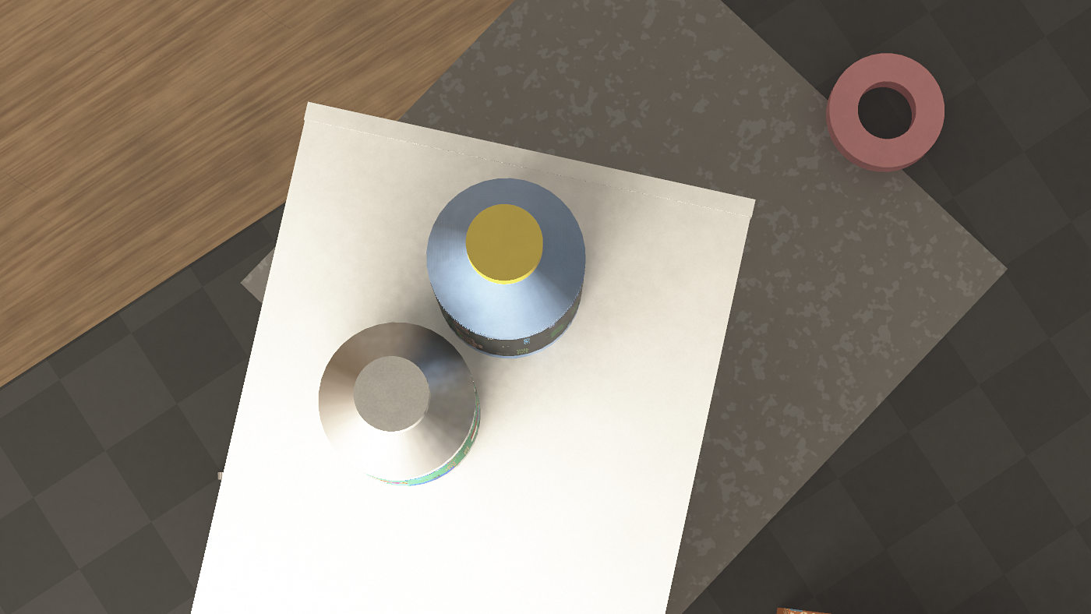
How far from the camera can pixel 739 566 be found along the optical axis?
5.174 feet

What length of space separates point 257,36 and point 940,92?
3.047ft

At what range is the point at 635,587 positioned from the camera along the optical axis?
1275mm

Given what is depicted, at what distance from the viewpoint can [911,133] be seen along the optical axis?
1.580 m

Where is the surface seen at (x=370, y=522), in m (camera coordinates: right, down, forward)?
(-0.077, 0.095, 1.278)

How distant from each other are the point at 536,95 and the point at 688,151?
0.090m

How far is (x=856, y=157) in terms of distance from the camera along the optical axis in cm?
157.9

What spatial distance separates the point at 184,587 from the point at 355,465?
419 millimetres

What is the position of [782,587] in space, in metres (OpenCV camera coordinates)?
(0.129, 0.152, 1.576)

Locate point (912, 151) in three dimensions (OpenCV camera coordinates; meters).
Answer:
(0.200, -0.085, 1.579)

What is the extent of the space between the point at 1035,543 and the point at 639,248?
0.398m

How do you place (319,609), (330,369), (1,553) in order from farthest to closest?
(1,553) → (319,609) → (330,369)

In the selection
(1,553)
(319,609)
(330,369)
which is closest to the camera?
(330,369)

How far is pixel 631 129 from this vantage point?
62.97 inches

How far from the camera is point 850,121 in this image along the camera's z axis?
1581 millimetres

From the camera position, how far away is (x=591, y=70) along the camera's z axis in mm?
1603

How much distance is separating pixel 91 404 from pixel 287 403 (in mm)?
331

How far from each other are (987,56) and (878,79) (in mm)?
68

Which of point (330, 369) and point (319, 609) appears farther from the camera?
point (319, 609)

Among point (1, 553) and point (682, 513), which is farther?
point (1, 553)

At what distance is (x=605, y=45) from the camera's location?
1604mm

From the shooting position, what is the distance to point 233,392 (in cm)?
158.6
